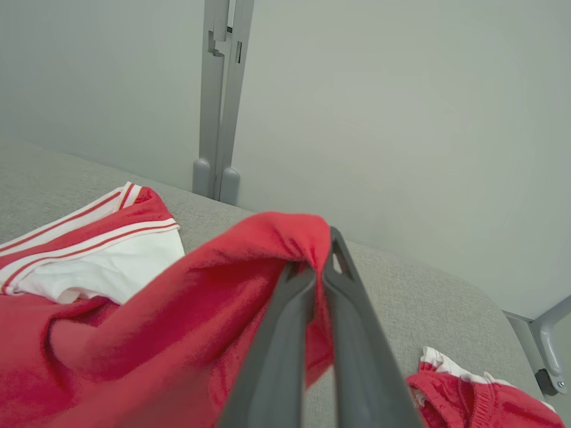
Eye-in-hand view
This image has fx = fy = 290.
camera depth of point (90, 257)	26.2 cm
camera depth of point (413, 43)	45.6 cm
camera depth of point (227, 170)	68.9 cm
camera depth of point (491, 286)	73.1 cm
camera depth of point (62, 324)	19.2 cm
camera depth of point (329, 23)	46.8 cm
